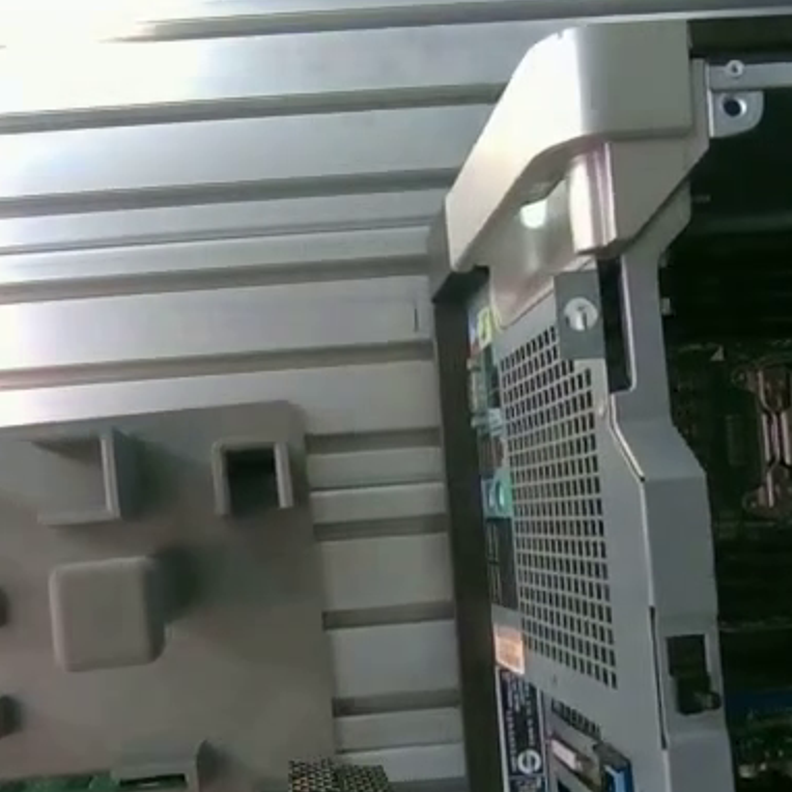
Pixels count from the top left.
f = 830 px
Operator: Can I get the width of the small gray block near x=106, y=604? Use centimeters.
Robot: 3.0
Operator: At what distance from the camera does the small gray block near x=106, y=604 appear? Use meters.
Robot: 0.225
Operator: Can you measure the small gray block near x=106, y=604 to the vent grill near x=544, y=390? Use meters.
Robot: 0.156
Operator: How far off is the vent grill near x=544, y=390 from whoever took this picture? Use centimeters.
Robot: 27.2
